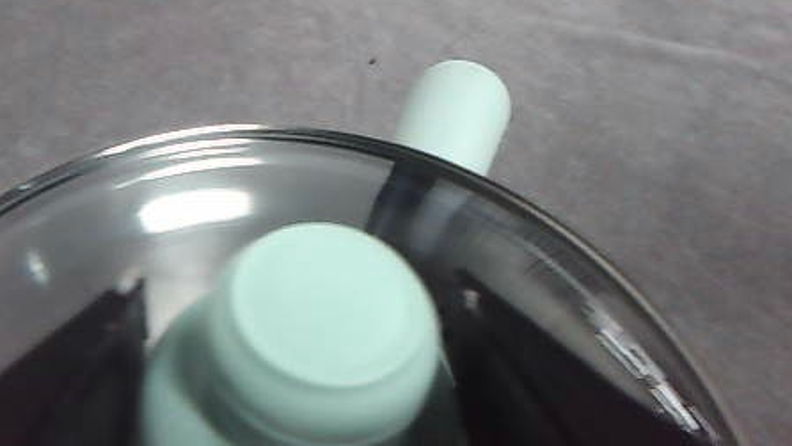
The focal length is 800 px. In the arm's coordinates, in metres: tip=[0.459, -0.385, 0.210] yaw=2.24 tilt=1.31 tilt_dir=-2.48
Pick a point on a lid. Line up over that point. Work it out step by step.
Lid: at (158, 210)
Spot straight below the gripper: (302, 299)
Error right in the picture ≈ -0.029 m
Error up in the picture ≈ 0.038 m
Picture right, in the arm's axes = (cos(yaw), sin(yaw)) = (cos(2.24), sin(2.24)) = (-0.620, 0.784)
Picture up, in the arm's axes = (-sin(yaw), cos(yaw)) = (-0.784, -0.620)
Move = error right × picture right + error up × picture up = -0.029 × (-0.620, 0.784) + 0.038 × (-0.784, -0.620) = (-0.012, -0.046) m
New position = tip + move = (0.459, -0.385) + (-0.012, -0.046) = (0.447, -0.431) m
Distance to move = √((-0.012)² + (-0.046)²) = 0.048 m
Lined up before moving (within 0.02 m)? 0.048 ≥ 0.02, so no
